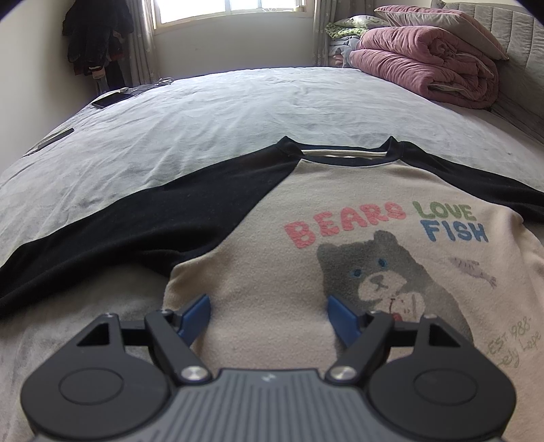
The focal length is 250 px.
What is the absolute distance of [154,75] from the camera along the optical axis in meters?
1.771

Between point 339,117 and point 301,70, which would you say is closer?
point 339,117

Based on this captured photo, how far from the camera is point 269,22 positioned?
5.417ft

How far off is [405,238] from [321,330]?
10.8cm

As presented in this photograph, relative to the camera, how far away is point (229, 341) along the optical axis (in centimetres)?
13.4

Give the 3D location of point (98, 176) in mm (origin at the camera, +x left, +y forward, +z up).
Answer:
(252, 309, 93)

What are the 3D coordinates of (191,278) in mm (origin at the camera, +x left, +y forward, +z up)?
(51, 163, -26)

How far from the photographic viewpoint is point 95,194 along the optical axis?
27.1 centimetres

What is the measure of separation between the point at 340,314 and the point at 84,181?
389 millimetres

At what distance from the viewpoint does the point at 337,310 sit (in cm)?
13.1

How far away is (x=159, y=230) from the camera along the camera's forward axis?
7.61 inches

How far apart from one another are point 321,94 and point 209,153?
434 millimetres

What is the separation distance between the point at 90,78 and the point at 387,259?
2.679 meters

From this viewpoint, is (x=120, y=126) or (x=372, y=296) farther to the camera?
(x=120, y=126)

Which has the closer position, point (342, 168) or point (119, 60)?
point (342, 168)

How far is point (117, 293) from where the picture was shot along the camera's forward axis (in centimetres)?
15.9

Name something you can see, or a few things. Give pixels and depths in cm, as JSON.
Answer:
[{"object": "cream shirt", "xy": [272, 258], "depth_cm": 17.8}]

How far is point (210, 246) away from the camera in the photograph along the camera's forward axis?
186mm
